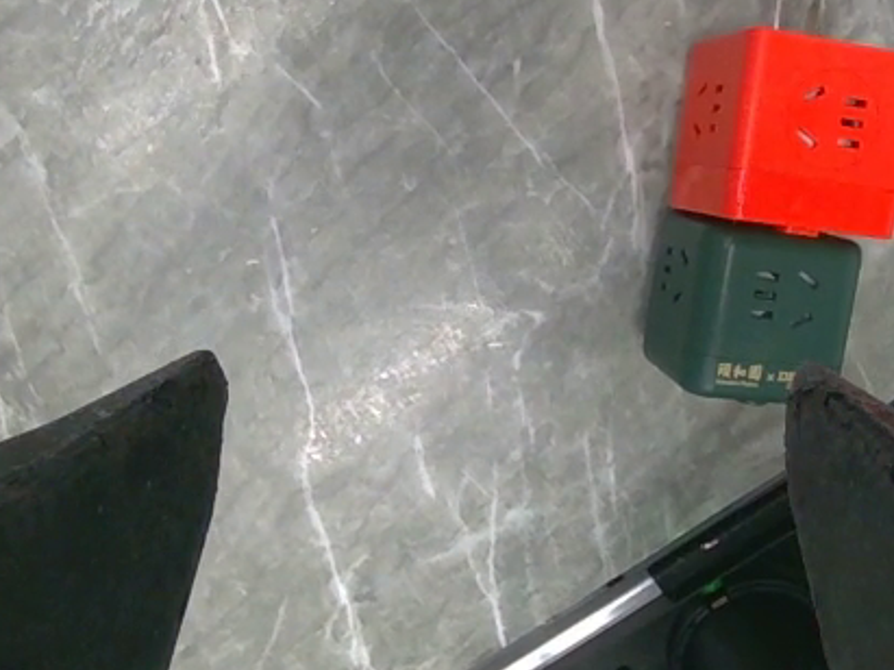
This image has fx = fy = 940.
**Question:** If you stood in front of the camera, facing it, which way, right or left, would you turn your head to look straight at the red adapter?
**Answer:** left

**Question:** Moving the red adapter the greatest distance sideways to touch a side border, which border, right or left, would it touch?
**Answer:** left

